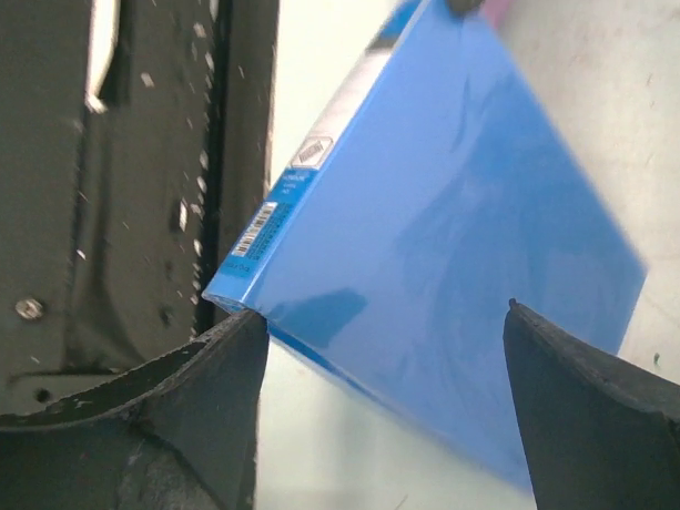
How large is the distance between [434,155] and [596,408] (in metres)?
0.127

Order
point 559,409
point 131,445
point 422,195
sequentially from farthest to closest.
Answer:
point 422,195 → point 559,409 → point 131,445

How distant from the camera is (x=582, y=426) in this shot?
0.085 metres

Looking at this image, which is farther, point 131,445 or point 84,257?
point 84,257

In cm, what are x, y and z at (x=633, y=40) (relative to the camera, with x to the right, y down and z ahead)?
(19.7, -14.4, 30.0)

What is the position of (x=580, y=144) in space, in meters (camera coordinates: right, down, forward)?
(0.155, -0.071, 0.292)

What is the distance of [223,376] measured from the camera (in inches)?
4.27

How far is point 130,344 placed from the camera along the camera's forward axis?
25.3 centimetres

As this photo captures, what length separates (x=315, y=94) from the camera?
0.898 ft

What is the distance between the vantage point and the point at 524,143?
220mm

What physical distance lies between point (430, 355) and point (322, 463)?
0.386 ft

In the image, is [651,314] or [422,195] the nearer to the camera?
[422,195]

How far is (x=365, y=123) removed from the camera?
0.169 m

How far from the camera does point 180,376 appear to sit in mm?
93

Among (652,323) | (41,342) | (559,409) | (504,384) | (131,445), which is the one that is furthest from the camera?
(652,323)

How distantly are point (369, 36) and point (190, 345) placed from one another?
231mm

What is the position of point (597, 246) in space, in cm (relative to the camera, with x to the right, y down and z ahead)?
(14.8, -0.5, 26.0)

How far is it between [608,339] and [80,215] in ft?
0.975

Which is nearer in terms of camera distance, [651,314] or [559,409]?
[559,409]

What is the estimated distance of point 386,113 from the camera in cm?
17.4

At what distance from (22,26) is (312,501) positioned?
0.286 m

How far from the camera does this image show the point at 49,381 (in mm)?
245

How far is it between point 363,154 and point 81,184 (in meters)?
0.162
